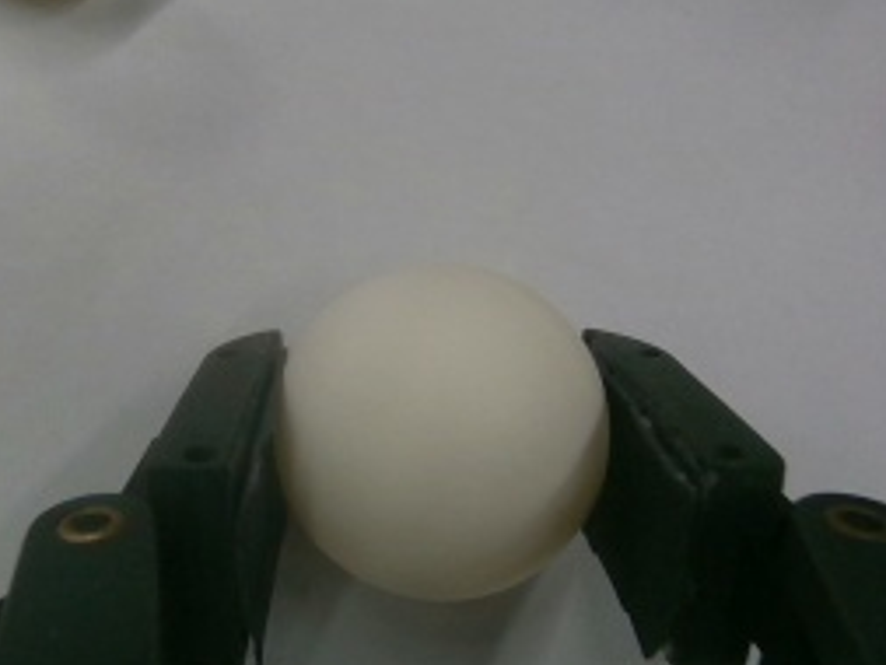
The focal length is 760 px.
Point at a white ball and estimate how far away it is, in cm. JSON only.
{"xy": [443, 439], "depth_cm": 7.0}
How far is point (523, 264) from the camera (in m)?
0.136
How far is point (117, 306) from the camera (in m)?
0.122
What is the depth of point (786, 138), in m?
0.161
